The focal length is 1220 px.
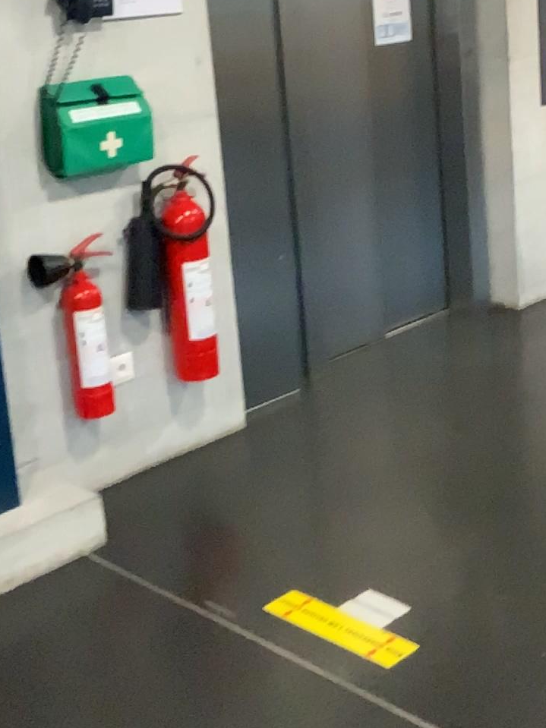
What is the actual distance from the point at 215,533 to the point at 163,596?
34 cm

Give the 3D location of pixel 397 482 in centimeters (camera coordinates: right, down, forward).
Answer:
(36, 34, 356)

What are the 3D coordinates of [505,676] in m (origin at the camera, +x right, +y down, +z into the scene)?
(0.48, 0.64, 2.61)

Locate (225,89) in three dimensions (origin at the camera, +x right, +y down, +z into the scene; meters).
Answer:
(-0.15, -0.87, 3.82)

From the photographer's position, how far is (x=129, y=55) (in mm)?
3509

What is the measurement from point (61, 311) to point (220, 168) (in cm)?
75

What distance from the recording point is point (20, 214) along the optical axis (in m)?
3.34

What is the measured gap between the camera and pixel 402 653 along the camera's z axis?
2.72 m

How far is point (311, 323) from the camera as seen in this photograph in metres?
4.59

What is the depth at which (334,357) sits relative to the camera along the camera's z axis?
4.65 metres

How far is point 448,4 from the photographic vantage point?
15.7ft

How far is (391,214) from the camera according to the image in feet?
16.1

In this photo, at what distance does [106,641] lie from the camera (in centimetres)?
289

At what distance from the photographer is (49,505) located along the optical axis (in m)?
3.39
